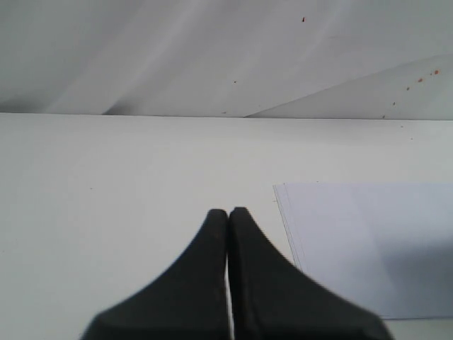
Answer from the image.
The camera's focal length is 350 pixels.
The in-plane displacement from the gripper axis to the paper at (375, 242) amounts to 0.172 m right and 0.166 m down.
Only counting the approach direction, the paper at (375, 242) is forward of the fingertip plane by 0.244 m.
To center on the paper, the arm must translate right.
